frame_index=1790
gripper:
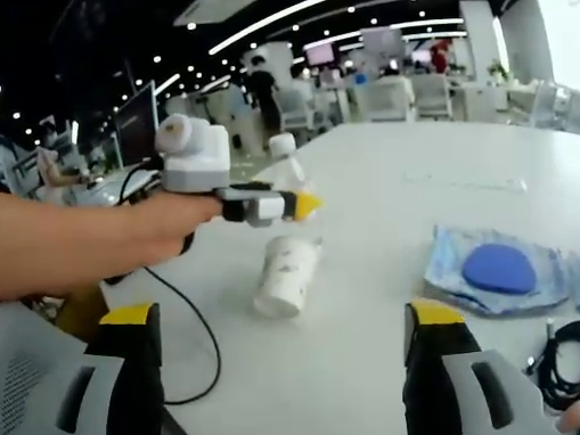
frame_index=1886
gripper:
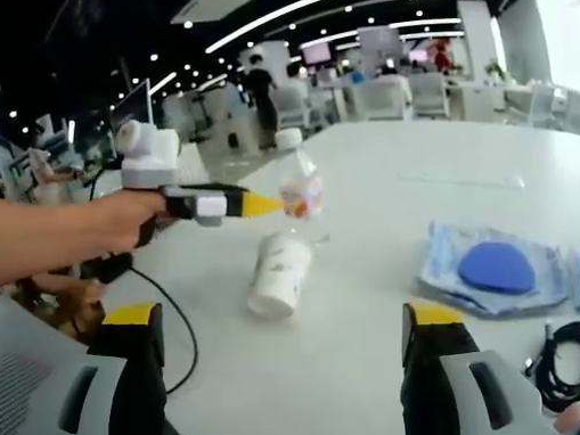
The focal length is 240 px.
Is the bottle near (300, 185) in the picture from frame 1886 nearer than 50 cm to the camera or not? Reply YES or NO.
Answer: YES
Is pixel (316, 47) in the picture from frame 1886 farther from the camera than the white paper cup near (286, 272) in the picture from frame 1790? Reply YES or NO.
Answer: YES
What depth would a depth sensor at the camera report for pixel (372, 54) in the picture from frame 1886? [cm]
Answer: 255.2
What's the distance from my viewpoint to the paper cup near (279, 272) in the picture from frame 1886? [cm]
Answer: 25.5
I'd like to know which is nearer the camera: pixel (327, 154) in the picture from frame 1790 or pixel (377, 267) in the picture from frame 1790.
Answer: pixel (377, 267) in the picture from frame 1790
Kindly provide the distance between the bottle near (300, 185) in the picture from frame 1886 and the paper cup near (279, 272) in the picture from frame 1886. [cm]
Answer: 11.3
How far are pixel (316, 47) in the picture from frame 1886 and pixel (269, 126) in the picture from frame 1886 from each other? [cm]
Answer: 144.1
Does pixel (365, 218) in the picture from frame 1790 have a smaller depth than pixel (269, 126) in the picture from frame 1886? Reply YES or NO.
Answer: YES
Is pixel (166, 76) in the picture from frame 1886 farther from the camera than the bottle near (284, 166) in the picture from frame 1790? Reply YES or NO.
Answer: YES
